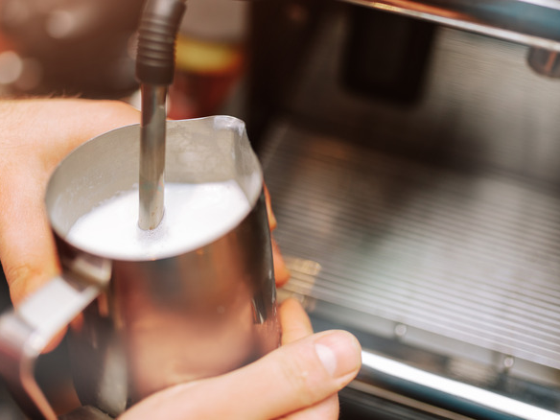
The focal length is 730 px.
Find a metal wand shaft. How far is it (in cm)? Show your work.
Pixel: (151, 156)
Opposite edges: (150, 229), (153, 85)
Apparent span = sqrt((153 - 150)^2 + (229 - 85)^2) = 144 px
Real span ≈ 5.8 cm
Distance = focal length * real span / apparent span = 730 * 5.8 / 144 = 29.4 cm
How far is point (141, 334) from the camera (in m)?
0.298
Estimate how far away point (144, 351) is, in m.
0.304
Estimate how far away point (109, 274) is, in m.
0.280
